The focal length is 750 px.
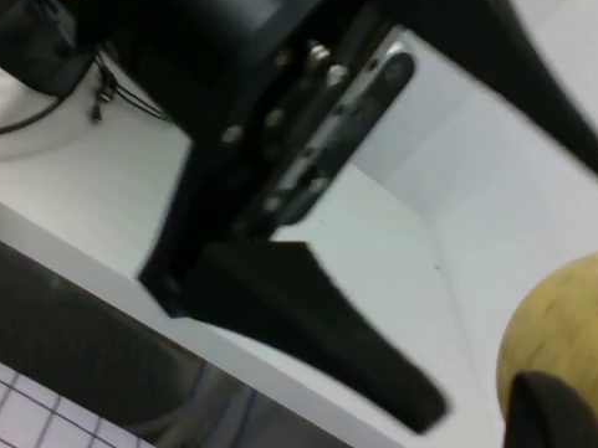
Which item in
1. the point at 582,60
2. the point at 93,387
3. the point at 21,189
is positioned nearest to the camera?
the point at 21,189

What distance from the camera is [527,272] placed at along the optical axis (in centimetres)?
97.0

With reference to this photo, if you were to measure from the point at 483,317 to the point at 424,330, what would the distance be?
9.9 cm

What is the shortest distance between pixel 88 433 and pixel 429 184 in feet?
2.608

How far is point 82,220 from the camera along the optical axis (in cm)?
65.0

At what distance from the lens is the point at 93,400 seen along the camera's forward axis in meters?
1.263

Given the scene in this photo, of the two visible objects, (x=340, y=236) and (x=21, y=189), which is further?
(x=340, y=236)

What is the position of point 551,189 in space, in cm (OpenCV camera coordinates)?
(33.0, -4.6, 100.6)

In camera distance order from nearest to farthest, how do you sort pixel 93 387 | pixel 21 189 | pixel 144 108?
pixel 21 189 → pixel 144 108 → pixel 93 387

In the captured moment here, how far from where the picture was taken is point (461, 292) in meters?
1.067

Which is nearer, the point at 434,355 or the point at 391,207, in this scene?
the point at 434,355

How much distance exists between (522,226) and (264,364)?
1.538ft

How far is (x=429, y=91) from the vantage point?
1282 mm

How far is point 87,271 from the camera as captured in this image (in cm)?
63.1

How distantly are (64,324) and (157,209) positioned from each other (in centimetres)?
62.8

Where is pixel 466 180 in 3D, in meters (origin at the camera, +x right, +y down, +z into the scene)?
(0.261, -0.068, 1.184)

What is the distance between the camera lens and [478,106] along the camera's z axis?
1.245 m

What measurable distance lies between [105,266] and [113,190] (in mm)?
110

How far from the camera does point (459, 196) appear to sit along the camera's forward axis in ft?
3.889

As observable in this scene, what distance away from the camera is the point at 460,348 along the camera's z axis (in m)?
0.979

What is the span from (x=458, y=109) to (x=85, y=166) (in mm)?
762

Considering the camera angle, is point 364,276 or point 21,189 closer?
point 21,189

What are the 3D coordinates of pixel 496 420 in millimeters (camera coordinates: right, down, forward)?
(232, 232, 905)
